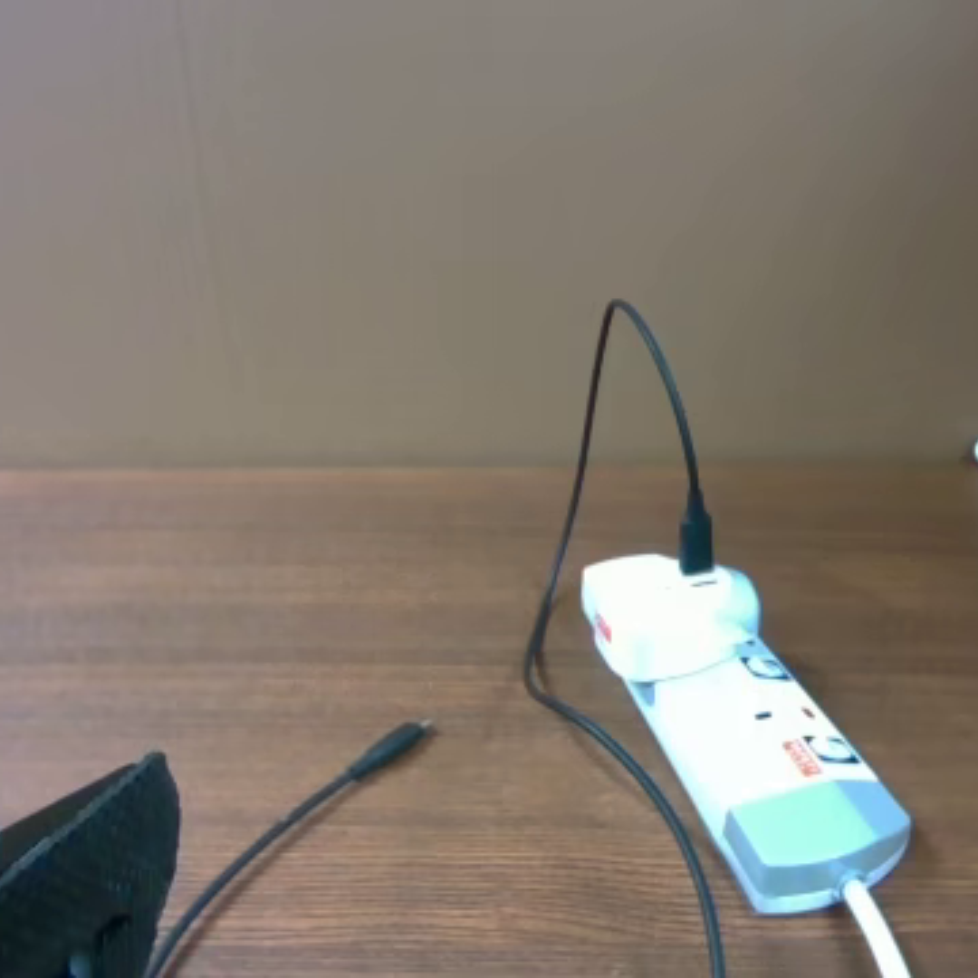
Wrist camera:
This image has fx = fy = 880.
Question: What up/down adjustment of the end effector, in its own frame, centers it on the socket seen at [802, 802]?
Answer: Down: 15.9 cm.

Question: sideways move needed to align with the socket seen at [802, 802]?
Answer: Right: 7.0 cm.

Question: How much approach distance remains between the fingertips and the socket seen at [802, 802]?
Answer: 16.5 cm.

